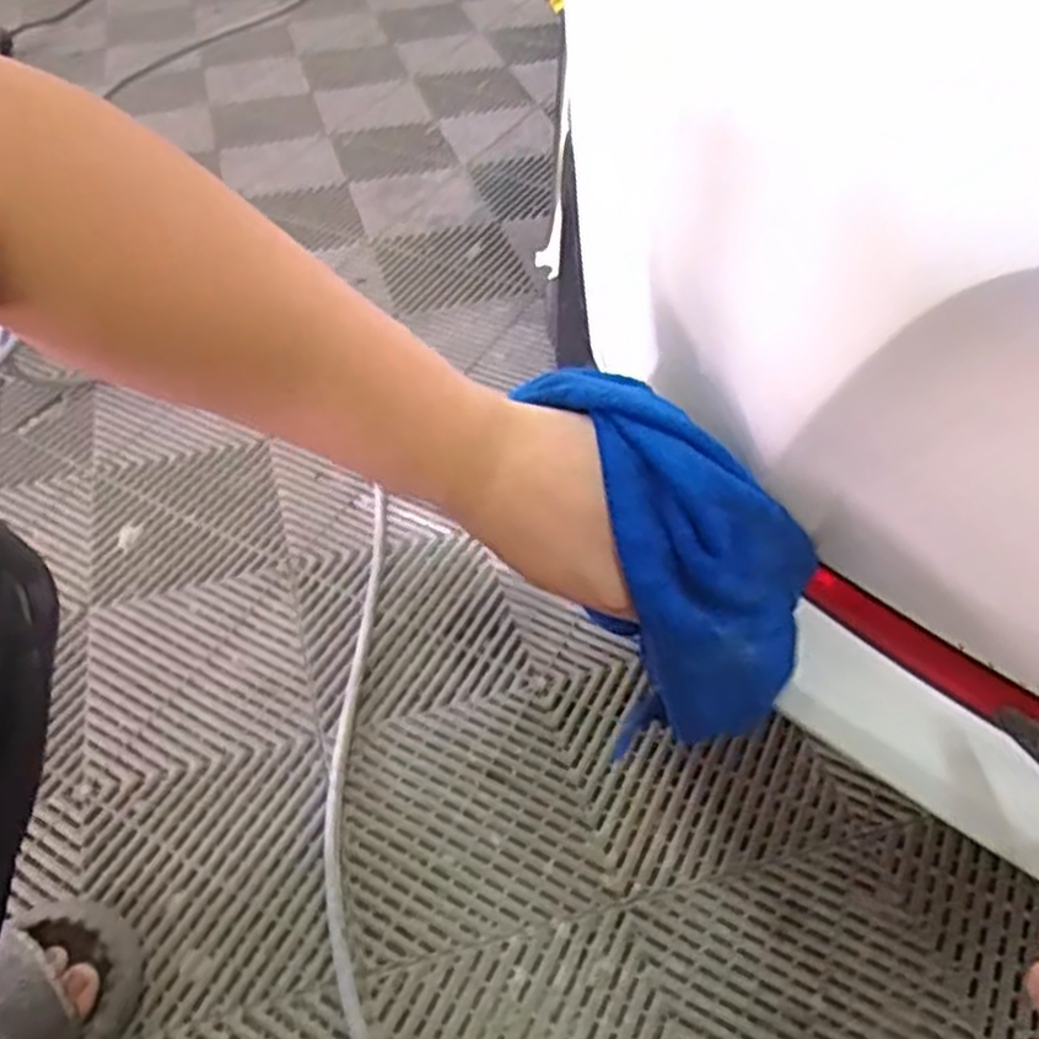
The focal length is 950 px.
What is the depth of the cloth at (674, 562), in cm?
44.5
